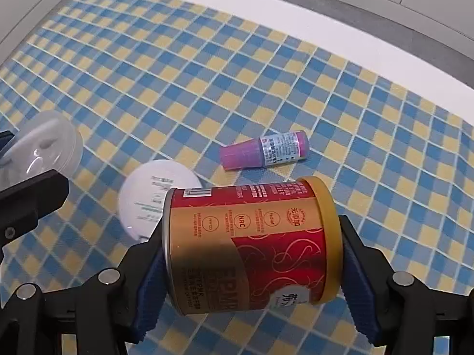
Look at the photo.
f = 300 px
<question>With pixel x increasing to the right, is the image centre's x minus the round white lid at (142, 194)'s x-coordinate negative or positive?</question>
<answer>positive</answer>
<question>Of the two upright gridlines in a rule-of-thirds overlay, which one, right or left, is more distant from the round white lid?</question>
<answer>right</answer>
